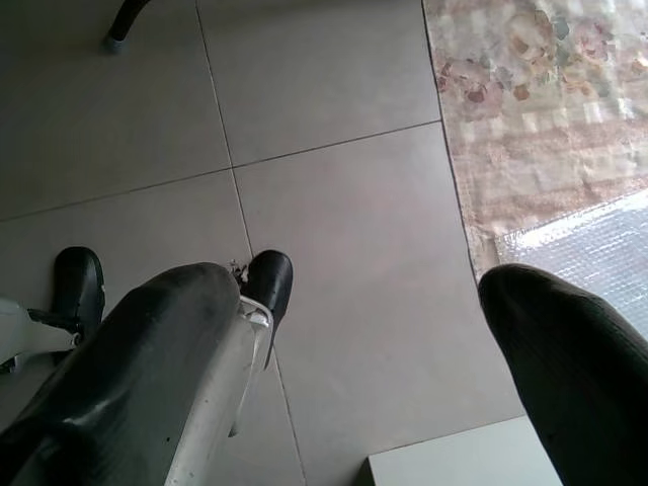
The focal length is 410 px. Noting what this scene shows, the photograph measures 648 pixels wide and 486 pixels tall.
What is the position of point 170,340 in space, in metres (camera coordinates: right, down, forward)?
(-0.026, 0.017, 0.069)

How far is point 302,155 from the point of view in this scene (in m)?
0.66

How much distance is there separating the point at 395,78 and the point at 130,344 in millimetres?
675

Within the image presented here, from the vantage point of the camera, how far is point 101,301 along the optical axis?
64.2 centimetres

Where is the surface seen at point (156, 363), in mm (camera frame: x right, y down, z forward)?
(-26, 19, 64)

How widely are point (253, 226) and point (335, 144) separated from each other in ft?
0.61

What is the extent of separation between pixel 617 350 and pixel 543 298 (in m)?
0.02

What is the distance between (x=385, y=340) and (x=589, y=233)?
0.37 meters

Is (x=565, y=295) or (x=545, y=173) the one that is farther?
(x=545, y=173)

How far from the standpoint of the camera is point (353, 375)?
65.6 centimetres

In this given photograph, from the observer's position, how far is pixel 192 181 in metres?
0.65

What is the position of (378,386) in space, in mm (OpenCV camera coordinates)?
(85, 235, 656)

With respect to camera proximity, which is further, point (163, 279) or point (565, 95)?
point (565, 95)

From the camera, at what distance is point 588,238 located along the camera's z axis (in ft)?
2.16

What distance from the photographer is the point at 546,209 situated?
26.08 inches

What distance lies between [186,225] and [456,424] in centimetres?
53.7

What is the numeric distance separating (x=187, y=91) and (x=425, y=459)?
0.68m

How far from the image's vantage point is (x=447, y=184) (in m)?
0.66

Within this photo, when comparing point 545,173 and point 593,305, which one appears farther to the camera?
point 545,173

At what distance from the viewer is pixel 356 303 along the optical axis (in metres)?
0.66

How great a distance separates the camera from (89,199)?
0.65m
